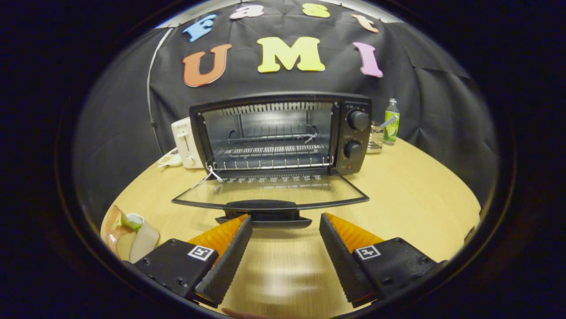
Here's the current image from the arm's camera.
Question: what depth is the green bottle located at (391, 122) at
[inches]
Answer: 13.8 inches

Question: How much distance separates the camera from the black toaster oven located at (353, 133), in inches?
Answer: 8.9 inches

Question: Estimate the extra distance from the camera to the small white dish located at (170, 158) compared with the white pop-up toaster located at (185, 141). [inches]
Answer: 3.9 inches

Question: Is the surface at (308, 190) nearer than 20 inches to the camera or not? Reply YES or NO.
Answer: YES

